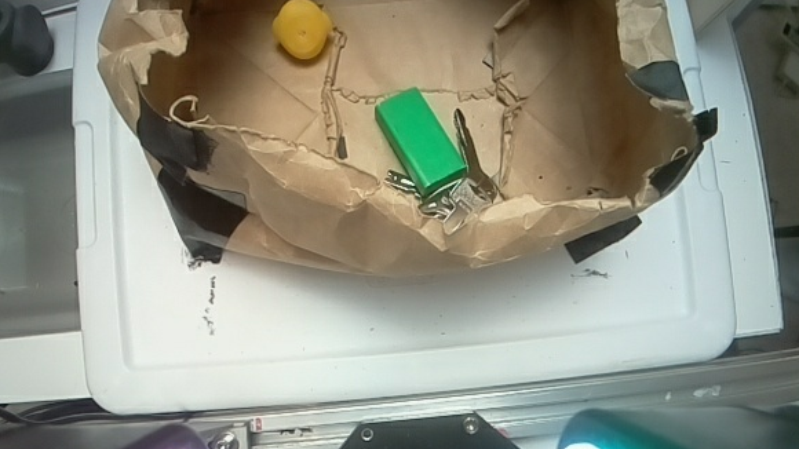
**Question:** Does the yellow duck near (301, 28) stretch wider than 2 cm?
Options: No | Yes
**Answer:** Yes

**Question:** how far away is the yellow duck near (301, 28) from the camera in this shot
Options: 26.9 cm | 10.1 cm | 16.5 cm
**Answer:** 26.9 cm

**Question:** The yellow duck near (301, 28) is how far from the block near (422, 146)?
Options: 3.9 cm | 17.0 cm | 10.4 cm | 6.4 cm
**Answer:** 10.4 cm

